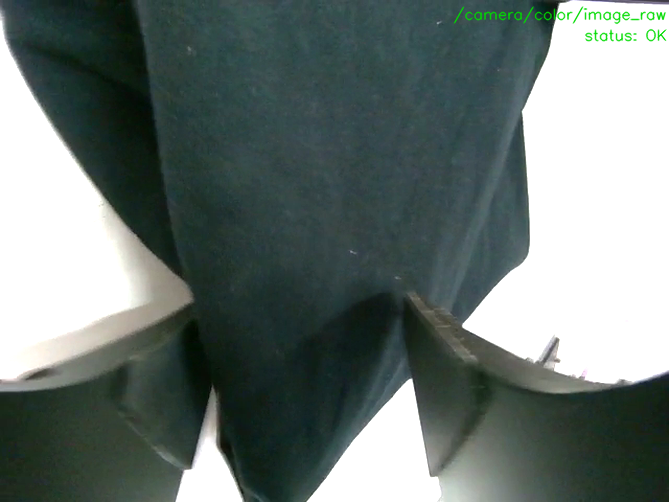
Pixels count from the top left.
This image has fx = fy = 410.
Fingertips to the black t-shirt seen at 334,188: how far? around 1.6 in
